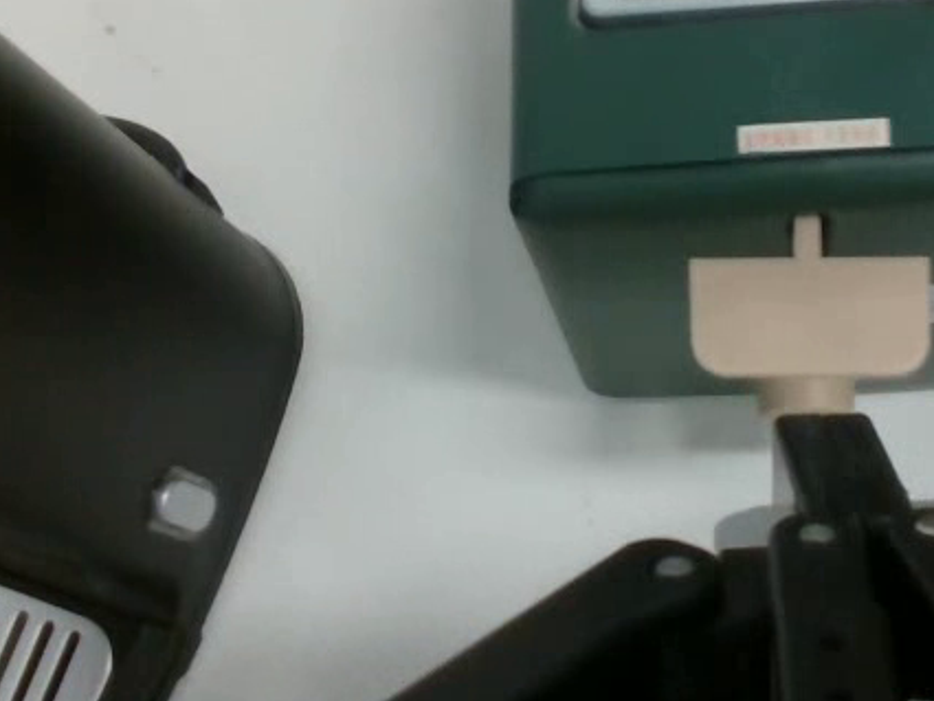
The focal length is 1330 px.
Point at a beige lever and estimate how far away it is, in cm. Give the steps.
Pixel: (807, 313)
Edge pixels: (692, 322), (931, 308)
Apparent size = √((931 - 692)² + (322 - 308)²) = 239 px
True size ≈ 4.6 cm
Depth = focal length · true size / apparent size = 1330 · 4.6 / 239 = 25.6 cm
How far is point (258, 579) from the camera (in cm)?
40.8
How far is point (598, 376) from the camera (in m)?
0.386
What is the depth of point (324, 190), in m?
0.450
